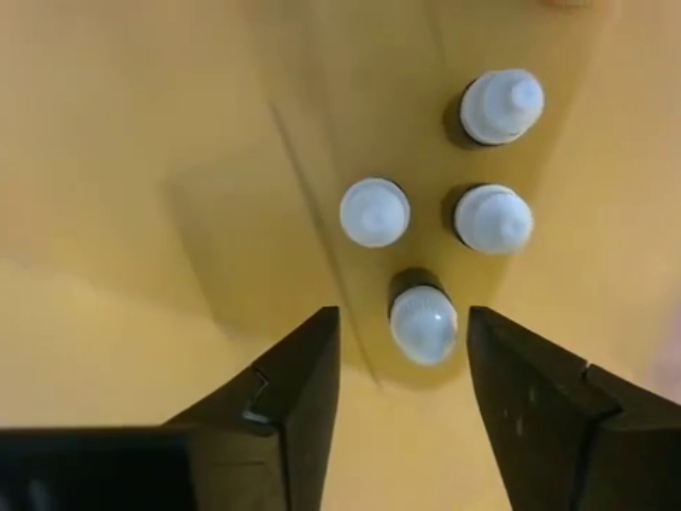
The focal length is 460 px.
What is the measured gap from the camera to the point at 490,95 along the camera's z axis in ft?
0.336

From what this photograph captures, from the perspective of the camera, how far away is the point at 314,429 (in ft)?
0.245

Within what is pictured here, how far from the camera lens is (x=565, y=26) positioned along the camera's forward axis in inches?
5.38

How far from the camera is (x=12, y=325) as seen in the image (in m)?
0.165

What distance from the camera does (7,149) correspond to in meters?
0.155

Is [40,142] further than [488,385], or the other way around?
[40,142]

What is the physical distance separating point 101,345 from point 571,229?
0.164m

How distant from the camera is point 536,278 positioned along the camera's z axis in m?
0.150

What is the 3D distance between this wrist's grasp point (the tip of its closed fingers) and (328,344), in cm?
3.0

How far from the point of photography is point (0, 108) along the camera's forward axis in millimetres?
153

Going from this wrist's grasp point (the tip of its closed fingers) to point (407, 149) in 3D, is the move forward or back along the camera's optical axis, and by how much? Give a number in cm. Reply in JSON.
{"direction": "forward", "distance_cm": 3.8}

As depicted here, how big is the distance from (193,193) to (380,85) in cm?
7.0

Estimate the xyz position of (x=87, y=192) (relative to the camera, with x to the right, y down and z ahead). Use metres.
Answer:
(-0.083, -0.021, 0.155)

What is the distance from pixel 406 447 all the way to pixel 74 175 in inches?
5.74

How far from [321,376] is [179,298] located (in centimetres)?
9.6

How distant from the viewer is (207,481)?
3.7 centimetres

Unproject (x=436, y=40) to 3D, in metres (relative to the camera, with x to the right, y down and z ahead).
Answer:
(0.030, -0.067, 0.140)

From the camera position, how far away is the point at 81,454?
36 millimetres

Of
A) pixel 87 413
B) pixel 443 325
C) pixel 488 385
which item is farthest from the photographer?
pixel 87 413

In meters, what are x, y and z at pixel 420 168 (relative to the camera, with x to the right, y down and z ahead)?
(0.026, -0.028, 0.147)

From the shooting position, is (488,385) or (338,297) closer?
(488,385)

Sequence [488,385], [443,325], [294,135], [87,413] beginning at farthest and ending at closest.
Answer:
1. [87,413]
2. [294,135]
3. [443,325]
4. [488,385]

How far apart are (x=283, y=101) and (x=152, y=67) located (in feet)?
0.138

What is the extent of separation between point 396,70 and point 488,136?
46mm

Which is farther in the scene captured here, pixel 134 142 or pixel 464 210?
pixel 134 142

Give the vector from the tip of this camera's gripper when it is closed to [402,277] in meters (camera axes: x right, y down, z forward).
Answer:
(0.003, -0.011, 0.044)

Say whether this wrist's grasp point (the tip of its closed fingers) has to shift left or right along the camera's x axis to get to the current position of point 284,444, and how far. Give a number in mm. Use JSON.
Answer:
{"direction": "left", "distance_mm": 24}
